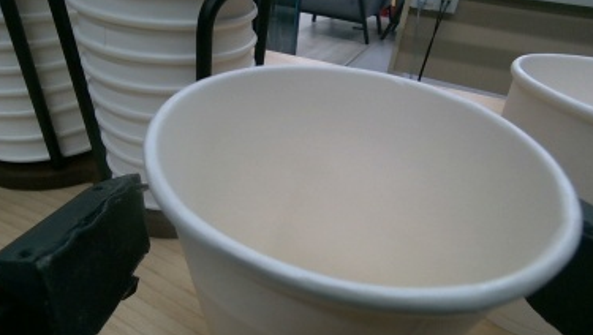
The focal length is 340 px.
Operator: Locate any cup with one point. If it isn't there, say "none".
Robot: (364, 182)
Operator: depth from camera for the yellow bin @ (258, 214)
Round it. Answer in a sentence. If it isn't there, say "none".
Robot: none
